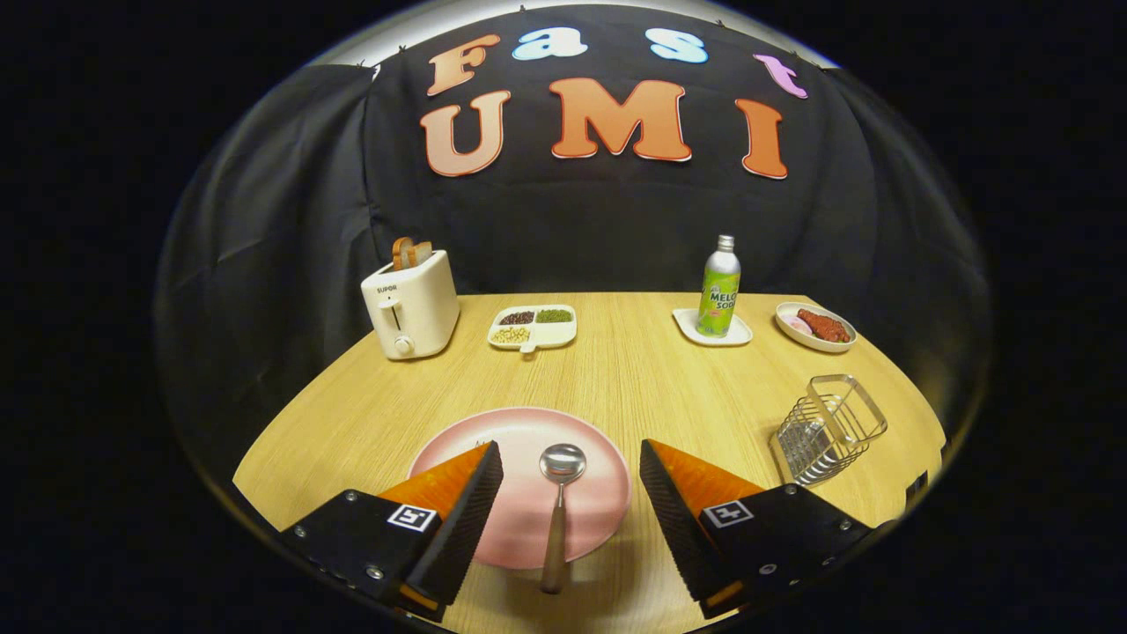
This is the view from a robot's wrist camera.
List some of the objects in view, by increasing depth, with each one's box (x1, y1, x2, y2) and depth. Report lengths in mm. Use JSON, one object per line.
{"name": "pink plate", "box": [409, 407, 632, 570], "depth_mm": 175}
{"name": "metal spoon", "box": [540, 443, 586, 594], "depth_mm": 240}
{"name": "green soda bottle", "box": [697, 235, 740, 337], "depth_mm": 400}
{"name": "white toaster", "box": [361, 250, 460, 360], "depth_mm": 414}
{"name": "bread slice", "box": [392, 237, 414, 270], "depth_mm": 449}
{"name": "white divided tray", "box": [487, 305, 578, 354], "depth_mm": 486}
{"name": "orange letter", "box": [420, 91, 511, 177], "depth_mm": 631}

